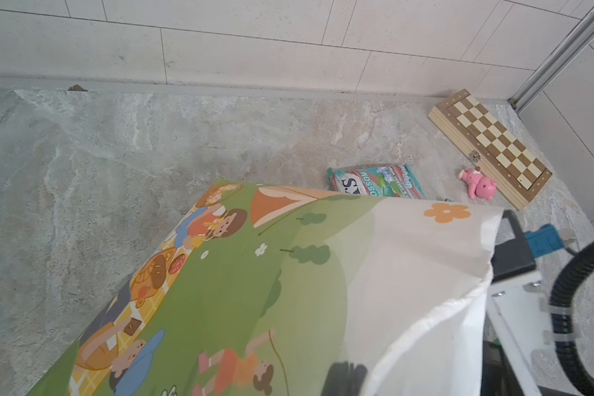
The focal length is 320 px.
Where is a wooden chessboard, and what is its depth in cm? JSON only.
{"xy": [460, 115], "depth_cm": 64.9}
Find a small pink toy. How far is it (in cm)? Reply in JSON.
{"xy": [483, 186], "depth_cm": 57.9}
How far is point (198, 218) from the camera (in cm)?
25.1
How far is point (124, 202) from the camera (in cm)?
37.7
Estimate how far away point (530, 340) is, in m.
0.179
